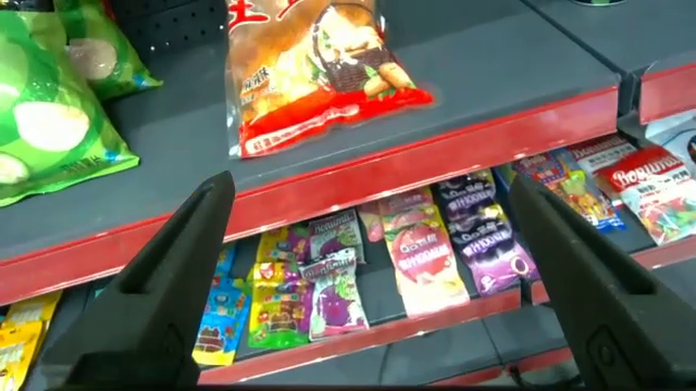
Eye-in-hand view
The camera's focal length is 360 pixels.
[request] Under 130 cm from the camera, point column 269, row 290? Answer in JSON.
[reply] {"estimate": true}
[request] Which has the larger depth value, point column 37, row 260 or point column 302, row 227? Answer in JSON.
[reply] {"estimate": "point column 302, row 227"}
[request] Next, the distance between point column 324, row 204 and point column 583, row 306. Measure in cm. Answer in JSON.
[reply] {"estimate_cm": 22.9}
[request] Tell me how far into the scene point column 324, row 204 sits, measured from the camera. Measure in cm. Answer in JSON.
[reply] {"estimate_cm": 30.5}
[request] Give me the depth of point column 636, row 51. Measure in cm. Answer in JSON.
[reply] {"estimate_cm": 30.8}
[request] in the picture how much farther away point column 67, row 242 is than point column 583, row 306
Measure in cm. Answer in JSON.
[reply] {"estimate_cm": 22.2}
